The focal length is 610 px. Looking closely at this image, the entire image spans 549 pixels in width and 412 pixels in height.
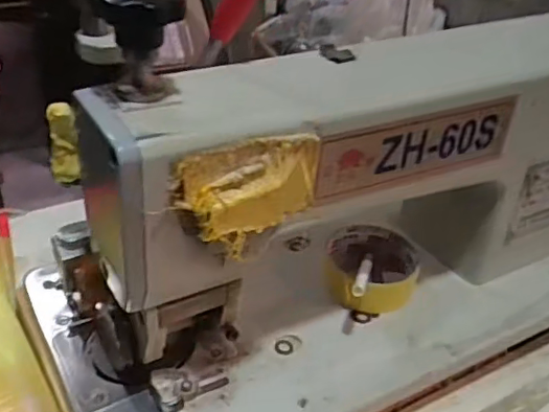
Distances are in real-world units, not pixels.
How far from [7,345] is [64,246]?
0.331 ft

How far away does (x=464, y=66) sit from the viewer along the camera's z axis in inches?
17.42

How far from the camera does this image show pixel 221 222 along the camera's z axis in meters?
0.334

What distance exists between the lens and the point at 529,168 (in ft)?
1.626

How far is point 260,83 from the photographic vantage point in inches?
15.01

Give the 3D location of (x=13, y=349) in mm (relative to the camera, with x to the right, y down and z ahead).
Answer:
(-201, 111, 465)

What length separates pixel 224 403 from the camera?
41.8cm

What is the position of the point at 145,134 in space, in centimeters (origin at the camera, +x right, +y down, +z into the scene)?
(-6.6, -3.6, 30.9)

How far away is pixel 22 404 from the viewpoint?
1.391 ft

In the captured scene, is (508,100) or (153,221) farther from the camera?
(508,100)

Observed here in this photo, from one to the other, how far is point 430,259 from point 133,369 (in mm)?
287

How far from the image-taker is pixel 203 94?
35.8cm

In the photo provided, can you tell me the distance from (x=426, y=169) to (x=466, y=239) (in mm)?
134

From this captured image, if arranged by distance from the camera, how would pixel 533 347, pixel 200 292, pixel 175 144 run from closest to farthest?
pixel 175 144 → pixel 200 292 → pixel 533 347

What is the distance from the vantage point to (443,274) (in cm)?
55.7

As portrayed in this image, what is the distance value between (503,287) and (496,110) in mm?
185

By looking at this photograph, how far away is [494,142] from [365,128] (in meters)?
0.131

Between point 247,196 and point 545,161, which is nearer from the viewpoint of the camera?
point 247,196

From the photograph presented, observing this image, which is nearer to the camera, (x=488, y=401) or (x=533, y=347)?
(x=488, y=401)

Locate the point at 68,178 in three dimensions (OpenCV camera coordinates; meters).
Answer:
(-0.136, -0.018, 0.400)

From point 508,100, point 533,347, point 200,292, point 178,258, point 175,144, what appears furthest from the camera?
point 533,347

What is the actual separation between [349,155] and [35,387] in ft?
0.916

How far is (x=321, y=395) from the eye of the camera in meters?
0.432
